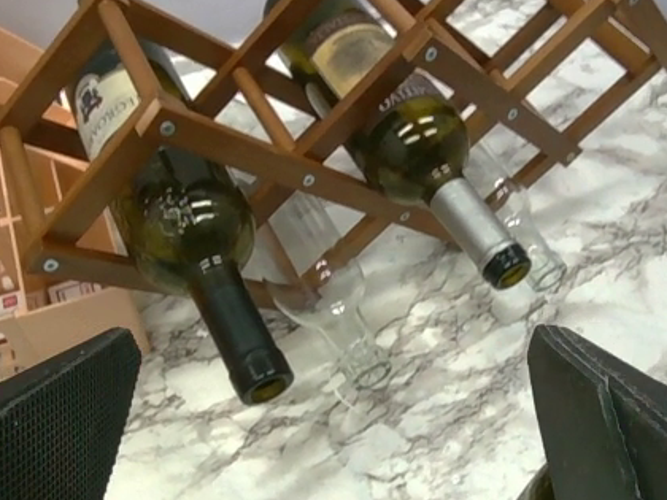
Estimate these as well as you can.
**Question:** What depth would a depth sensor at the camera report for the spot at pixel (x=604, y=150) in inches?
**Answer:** 26.5 in

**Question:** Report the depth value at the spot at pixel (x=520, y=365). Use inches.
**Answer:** 20.5 in

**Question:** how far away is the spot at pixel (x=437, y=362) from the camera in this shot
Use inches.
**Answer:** 20.5 in

